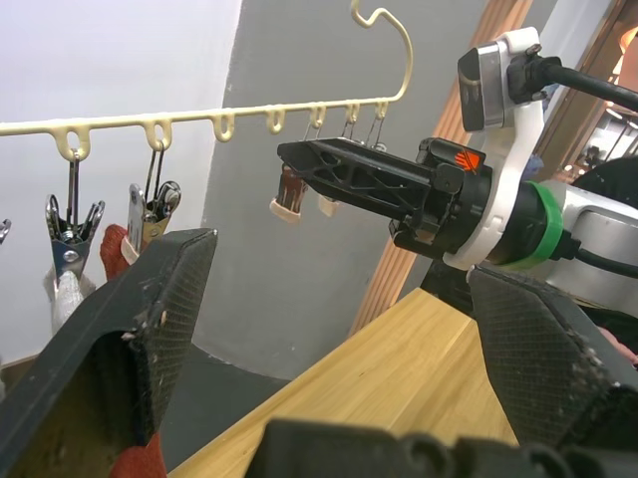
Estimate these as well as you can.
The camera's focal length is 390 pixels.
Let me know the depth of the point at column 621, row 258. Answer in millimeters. From where the picture was taken, the point at column 621, row 258 is about 194mm away.
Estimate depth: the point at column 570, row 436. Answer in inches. In camera coordinates, the point at column 570, row 436 has a depth of 2.6in.
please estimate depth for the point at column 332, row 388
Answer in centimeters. The estimated depth of the point at column 332, row 388 from the camera is 43.8cm.
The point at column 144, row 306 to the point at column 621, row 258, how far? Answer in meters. Straight-line distance, the point at column 144, row 306 to the point at column 621, row 258: 0.221m.
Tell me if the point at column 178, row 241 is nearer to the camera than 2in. no
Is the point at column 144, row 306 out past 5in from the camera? no
